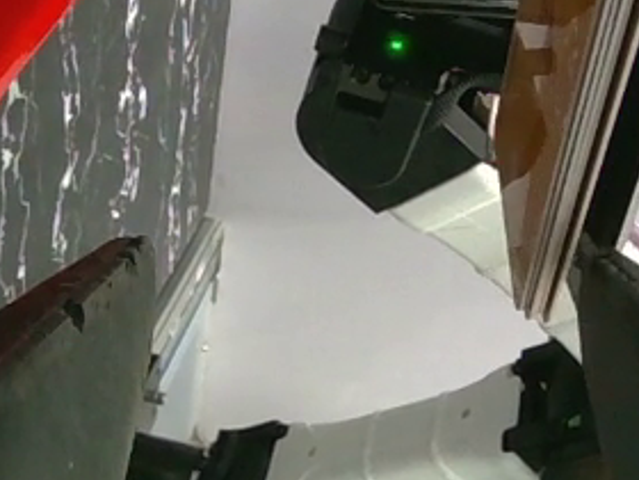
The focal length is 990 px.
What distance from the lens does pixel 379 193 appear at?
366mm

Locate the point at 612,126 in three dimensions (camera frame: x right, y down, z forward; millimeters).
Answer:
(42, -16, 139)

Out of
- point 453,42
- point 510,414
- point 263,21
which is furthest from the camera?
point 263,21

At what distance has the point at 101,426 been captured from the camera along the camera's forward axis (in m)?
0.13

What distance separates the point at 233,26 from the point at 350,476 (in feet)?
1.29

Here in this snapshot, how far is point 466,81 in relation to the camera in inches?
13.47

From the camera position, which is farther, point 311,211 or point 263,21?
point 311,211

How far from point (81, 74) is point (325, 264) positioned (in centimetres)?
48.3

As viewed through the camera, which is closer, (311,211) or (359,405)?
(311,211)

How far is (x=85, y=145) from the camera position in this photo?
52.4 centimetres

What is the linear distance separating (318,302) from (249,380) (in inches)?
5.07

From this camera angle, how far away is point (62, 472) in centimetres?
11.2

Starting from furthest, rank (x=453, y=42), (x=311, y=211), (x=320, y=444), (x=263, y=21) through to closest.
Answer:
(x=311, y=211) > (x=263, y=21) > (x=320, y=444) > (x=453, y=42)

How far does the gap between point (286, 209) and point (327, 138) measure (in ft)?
1.83

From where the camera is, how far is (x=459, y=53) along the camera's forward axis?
0.34 meters

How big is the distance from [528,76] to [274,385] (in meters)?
0.89

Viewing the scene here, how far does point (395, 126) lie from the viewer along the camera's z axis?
0.35 meters

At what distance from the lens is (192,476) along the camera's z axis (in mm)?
697

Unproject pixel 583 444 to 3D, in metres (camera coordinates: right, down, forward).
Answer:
(0.129, 0.099, 0.487)

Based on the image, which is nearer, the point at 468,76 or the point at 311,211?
the point at 468,76

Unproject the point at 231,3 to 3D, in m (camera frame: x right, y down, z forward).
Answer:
(-0.072, -0.196, 0.808)

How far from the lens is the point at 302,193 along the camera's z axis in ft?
2.96

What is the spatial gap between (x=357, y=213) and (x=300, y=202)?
5.3cm
